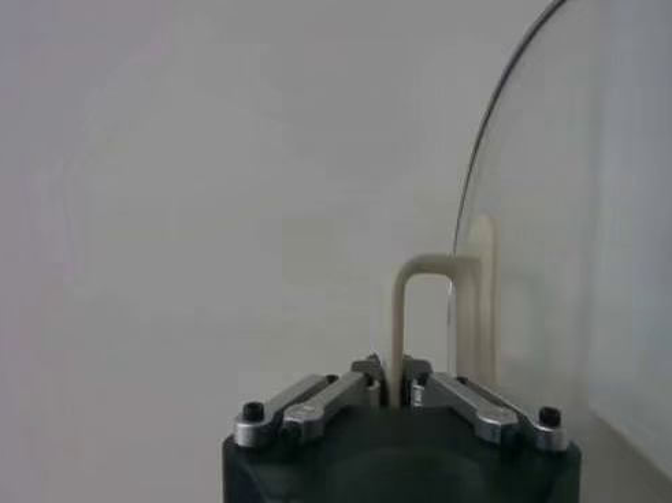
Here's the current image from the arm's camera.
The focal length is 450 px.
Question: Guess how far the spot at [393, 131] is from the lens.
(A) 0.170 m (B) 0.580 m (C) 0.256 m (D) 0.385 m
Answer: B

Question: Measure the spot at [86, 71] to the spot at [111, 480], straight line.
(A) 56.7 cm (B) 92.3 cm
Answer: A

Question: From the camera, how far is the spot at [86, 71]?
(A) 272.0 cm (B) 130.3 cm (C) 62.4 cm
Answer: C

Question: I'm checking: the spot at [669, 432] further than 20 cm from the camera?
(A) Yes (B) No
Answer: A

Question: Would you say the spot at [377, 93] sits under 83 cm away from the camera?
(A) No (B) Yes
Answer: B

